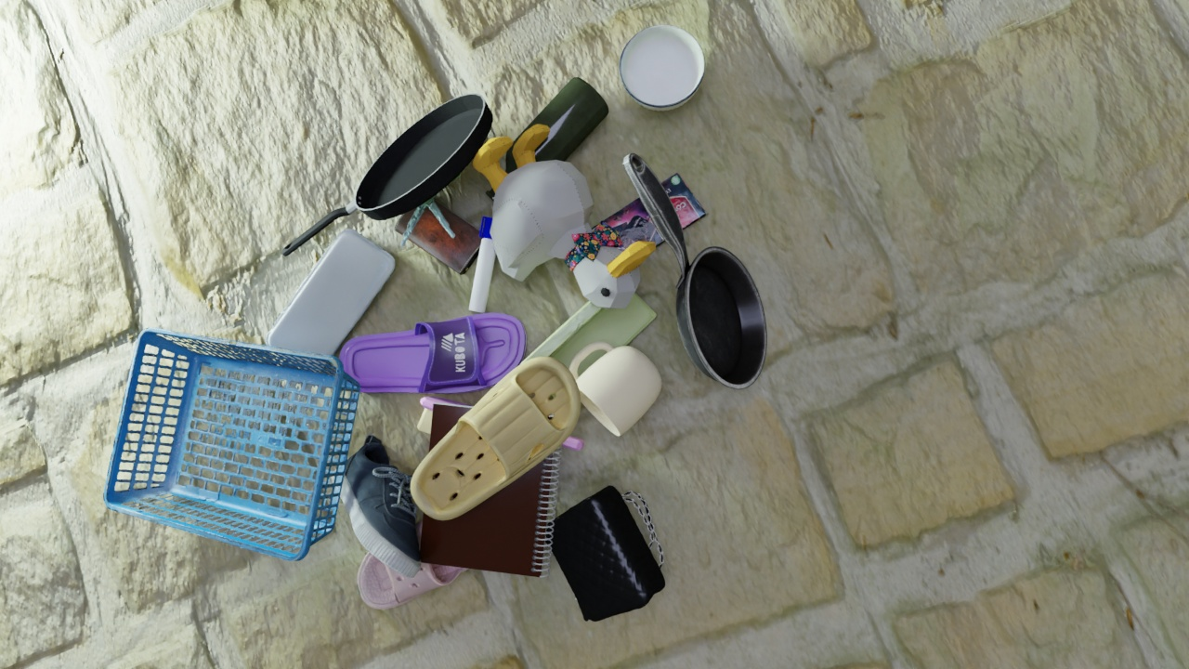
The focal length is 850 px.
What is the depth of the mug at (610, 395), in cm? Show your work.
Edges: (582, 348), (645, 414)
Real span across the view: about 12.1 cm
Span in the image = sqrt((645 - 582)^2 + (414 - 348)^2) = 91 px
Depth = focal length * real span / span in the image = 850 * 12.1 / 91 = 113.0 cm
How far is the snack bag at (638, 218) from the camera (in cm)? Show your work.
Edges: (621, 246), (695, 198)
Real span across the view: about 12.5 cm
Span in the image = sqrt((695 - 621)^2 + (246 - 198)^2) = 88 px
Depth = focal length * real span / span in the image = 850 * 12.5 / 88 = 120.7 cm
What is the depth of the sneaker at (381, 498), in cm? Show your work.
Edges: (369, 435), (403, 575)
Real span across the view: about 19.0 cm
Span in the image = sqrt((403 - 369)^2 + (575 - 435)^2) = 144 px
Depth = focal length * real span / span in the image = 850 * 19.0 / 144 = 112.2 cm
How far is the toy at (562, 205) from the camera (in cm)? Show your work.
Edges: (482, 146), (625, 308)
Real span across the view: about 28.1 cm
Span in the image = sqrt((625 - 482)^2 + (308 - 146)^2) = 216 px
Depth = focal length * real span / span in the image = 850 * 28.1 / 216 = 110.6 cm
